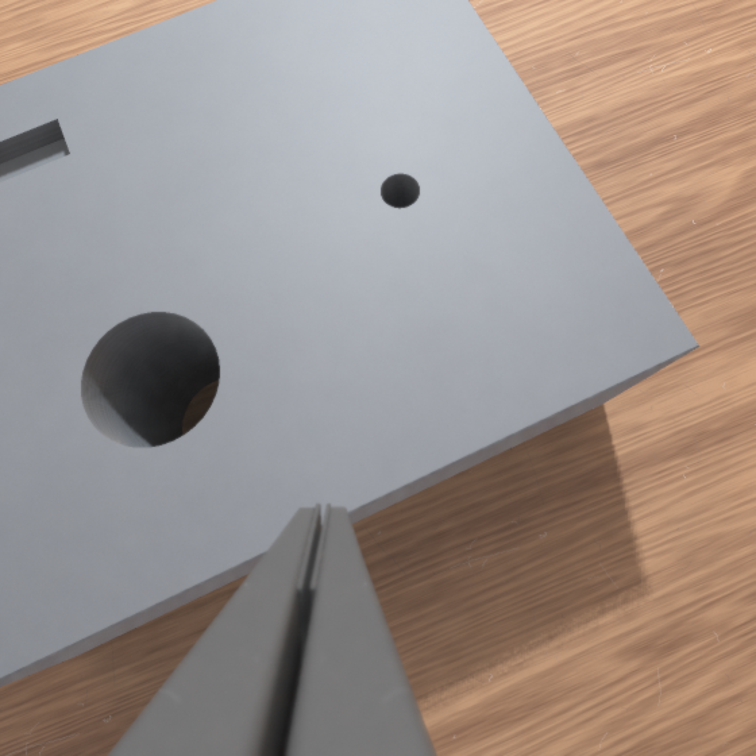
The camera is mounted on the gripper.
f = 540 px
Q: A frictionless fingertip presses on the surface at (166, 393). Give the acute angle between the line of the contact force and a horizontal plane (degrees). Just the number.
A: 0
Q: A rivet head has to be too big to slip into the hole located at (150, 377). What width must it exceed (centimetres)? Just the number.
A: 4
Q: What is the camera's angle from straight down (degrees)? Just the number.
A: 15
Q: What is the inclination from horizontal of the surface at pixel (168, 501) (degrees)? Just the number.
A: 0
